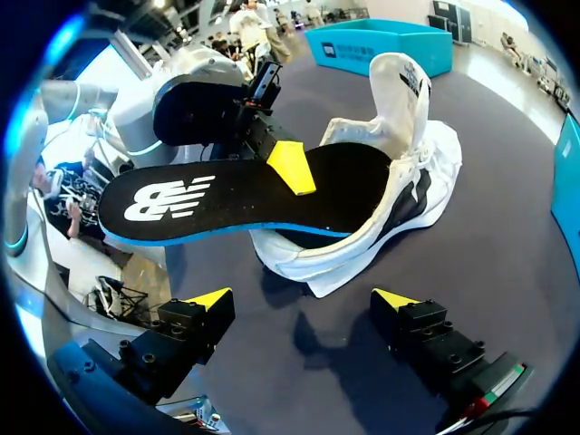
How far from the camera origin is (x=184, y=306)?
68 millimetres

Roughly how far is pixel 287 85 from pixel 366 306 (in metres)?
0.59

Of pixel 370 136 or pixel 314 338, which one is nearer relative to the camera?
pixel 370 136

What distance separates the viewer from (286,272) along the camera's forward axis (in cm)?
14.4

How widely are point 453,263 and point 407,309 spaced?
159 mm

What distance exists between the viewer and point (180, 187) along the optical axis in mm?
94

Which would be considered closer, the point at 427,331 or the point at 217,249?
the point at 427,331

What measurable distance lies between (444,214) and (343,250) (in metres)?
0.16

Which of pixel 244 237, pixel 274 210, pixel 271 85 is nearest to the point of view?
pixel 274 210

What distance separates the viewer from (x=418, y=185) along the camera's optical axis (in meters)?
0.16

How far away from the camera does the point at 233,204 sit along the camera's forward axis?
10.2 centimetres

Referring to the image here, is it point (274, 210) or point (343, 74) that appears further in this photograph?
point (343, 74)

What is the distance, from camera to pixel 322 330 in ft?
0.61

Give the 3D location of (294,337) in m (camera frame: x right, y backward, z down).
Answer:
(-0.009, -0.191, 0.132)

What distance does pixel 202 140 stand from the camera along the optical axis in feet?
0.49

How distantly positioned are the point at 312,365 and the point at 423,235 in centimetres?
19.7

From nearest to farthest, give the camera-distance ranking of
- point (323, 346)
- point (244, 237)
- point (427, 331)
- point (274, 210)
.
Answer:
1. point (427, 331)
2. point (274, 210)
3. point (323, 346)
4. point (244, 237)

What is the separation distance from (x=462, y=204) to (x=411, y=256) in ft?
0.35

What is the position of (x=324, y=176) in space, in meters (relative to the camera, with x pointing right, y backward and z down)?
(0.017, -0.140, -0.035)

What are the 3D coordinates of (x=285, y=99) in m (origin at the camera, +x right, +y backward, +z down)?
(-0.046, -0.425, -0.325)

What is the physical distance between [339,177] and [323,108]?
0.963 feet

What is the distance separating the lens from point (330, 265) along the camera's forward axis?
5.66 inches

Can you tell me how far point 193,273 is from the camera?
28.0 cm
